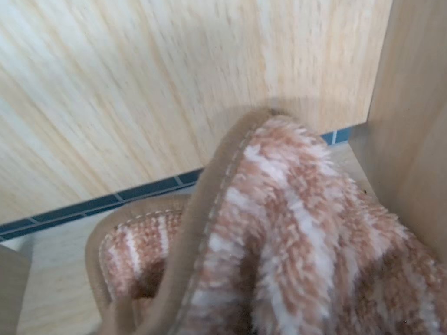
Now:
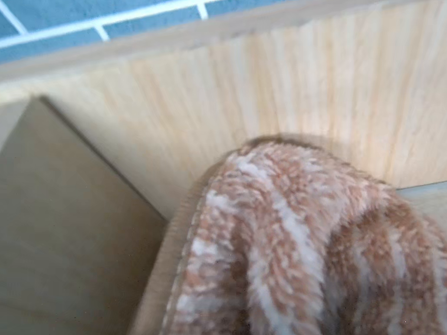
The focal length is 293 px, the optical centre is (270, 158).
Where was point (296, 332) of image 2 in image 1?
moved
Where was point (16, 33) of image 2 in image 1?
out of view
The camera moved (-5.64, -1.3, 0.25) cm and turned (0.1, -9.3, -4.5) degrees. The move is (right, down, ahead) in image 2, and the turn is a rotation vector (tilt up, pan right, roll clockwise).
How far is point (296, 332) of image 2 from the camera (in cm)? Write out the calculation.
In image 1: it moved, so can't triangulate
Estimated depth ≈ 7.8 cm
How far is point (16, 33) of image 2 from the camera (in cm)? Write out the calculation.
In image 1: out of view, so can't triangulate
Estimated depth ≈ 25.7 cm
